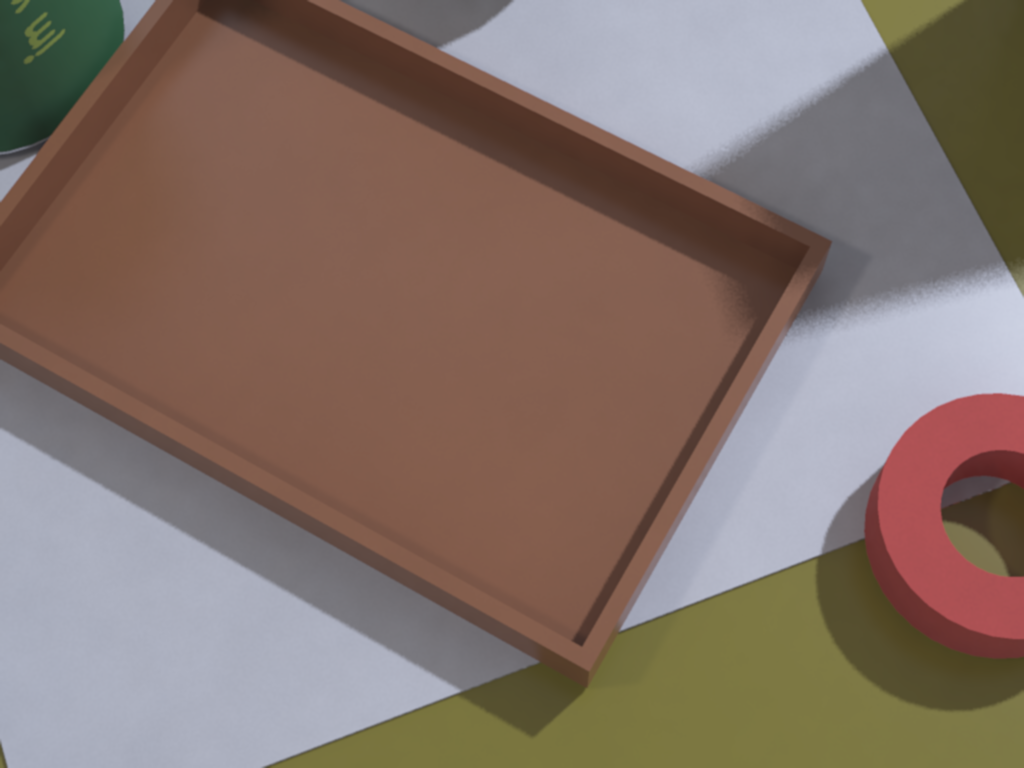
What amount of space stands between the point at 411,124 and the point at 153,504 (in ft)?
0.411

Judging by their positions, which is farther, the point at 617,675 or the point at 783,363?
the point at 783,363

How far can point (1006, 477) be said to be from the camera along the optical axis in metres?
0.445

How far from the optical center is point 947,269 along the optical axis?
470 mm

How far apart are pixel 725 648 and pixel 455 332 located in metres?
0.106

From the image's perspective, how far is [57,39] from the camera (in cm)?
45.4

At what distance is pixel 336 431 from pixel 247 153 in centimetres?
8.5

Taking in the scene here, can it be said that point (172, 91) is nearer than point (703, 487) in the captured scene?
No

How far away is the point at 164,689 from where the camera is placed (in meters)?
0.429

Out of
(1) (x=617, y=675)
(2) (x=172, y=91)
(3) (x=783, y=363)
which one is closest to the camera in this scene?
(1) (x=617, y=675)

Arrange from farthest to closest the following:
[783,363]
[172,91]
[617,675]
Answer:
1. [172,91]
2. [783,363]
3. [617,675]

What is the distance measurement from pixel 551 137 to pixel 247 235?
8.5 cm

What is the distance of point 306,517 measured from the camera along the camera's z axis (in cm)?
43.1

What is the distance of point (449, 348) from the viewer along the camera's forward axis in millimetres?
459

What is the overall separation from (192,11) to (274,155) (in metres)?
0.052

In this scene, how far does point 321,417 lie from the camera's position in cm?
45.2

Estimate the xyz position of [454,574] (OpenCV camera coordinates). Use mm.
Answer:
(-14, 47, 436)

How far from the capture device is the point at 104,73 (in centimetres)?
47.5

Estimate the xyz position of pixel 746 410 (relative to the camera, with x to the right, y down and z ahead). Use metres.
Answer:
(0.060, 0.007, 0.455)

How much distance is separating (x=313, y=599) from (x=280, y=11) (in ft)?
0.557

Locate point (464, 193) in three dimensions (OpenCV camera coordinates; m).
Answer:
(-0.013, -0.051, 0.476)

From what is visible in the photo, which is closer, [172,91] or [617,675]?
[617,675]

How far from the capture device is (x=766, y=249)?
0.466 meters
